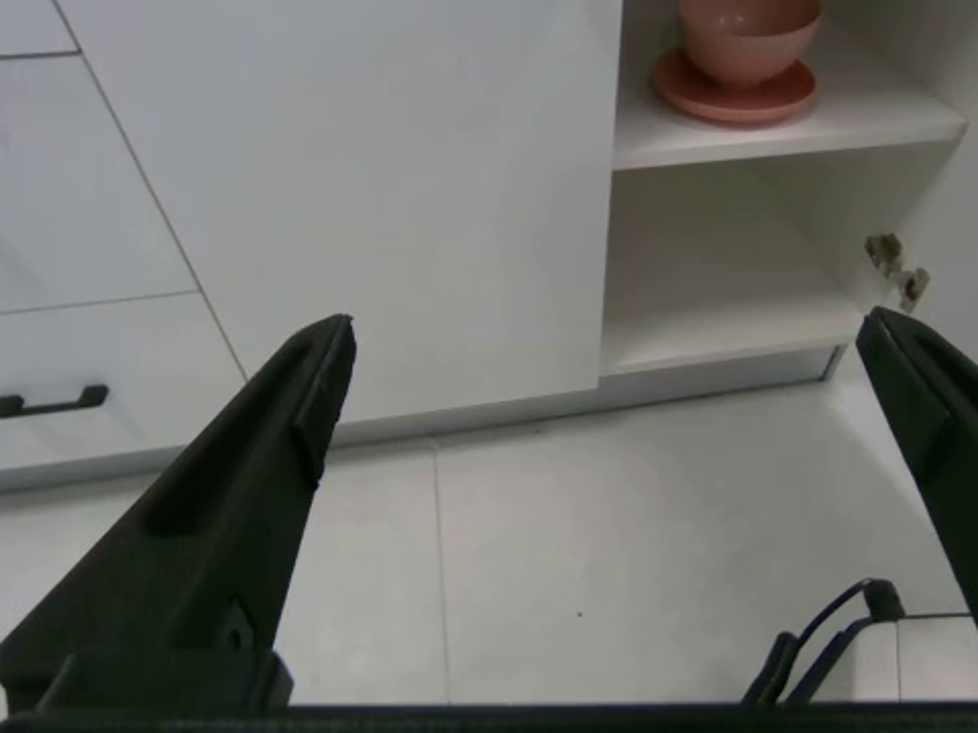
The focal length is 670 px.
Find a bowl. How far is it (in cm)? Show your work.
Pixel: (773, 39)
Endpoints: (685, 43), (807, 43)
Size in pixels = 807 - 685 = 122 px
Physical size ~ 12.0 cm
Distance from the camera = focal length * physical size / size in pixels = 670 * 12.0 / 122 = 65.9 cm
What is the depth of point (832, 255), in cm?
93.9
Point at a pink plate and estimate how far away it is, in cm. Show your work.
Pixel: (767, 102)
Endpoints: (654, 81), (814, 97)
Size in pixels = sqrt((814 - 654)**2 + (97 - 81)**2) = 161 px
Physical size ~ 16.3 cm
Distance from the camera = focal length * physical size / size in pixels = 670 * 16.3 / 161 = 67.8 cm
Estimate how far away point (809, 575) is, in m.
0.792
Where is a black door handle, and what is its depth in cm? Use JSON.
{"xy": [11, 408], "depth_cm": 68.5}
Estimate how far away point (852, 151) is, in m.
0.851
